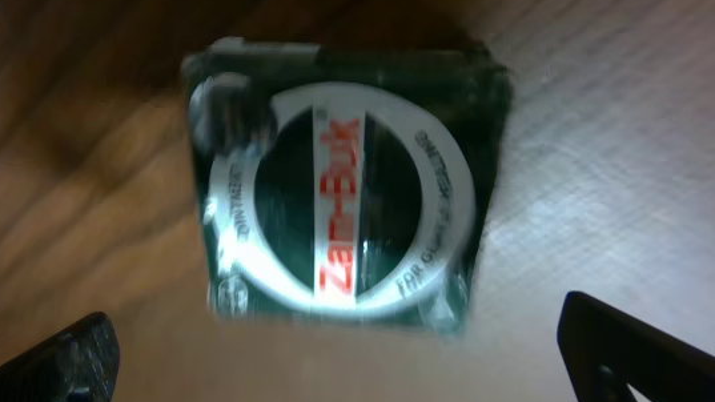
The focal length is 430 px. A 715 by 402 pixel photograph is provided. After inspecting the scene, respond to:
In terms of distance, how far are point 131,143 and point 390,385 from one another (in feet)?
0.382

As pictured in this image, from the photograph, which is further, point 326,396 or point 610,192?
point 326,396

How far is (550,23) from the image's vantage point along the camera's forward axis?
0.098 meters

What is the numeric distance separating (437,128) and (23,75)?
0.108 meters

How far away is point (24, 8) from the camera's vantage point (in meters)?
0.099

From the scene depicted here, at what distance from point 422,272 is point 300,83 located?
0.049 m

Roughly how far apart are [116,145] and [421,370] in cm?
12.0

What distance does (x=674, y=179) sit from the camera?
0.114 meters

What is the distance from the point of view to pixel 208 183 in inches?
3.61

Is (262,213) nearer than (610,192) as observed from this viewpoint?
Yes

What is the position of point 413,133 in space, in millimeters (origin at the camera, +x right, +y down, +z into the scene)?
(11, -13, 84)

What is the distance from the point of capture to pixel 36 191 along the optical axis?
0.123 meters

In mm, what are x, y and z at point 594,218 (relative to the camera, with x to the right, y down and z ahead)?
(63, 5, 120)

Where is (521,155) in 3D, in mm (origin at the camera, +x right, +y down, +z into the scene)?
(41, -12, 113)

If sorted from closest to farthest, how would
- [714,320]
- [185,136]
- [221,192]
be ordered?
1. [221,192]
2. [185,136]
3. [714,320]

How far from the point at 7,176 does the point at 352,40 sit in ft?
0.360

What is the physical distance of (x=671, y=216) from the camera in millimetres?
119

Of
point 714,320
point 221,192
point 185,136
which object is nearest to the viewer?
point 221,192

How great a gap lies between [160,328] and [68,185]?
0.058 meters

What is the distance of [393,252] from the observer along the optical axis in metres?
0.097

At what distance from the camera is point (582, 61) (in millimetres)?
101

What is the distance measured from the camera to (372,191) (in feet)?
0.296

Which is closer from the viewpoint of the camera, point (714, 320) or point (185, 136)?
point (185, 136)
